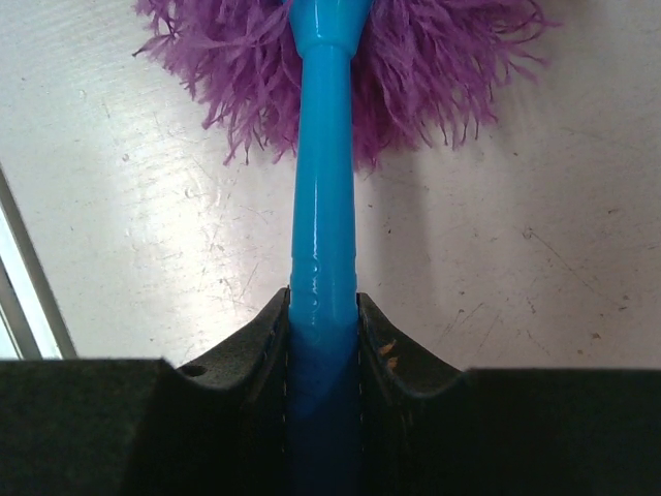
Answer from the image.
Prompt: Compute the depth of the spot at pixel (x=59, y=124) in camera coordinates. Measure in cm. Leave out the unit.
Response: 16.8

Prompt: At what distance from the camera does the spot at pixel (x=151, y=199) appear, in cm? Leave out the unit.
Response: 17.1

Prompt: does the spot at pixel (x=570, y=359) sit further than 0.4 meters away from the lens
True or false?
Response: false

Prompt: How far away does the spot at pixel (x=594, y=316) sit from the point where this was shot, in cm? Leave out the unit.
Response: 17.5

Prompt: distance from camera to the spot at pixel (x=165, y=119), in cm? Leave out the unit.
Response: 16.7

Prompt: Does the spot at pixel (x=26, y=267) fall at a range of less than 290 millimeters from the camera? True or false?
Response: true

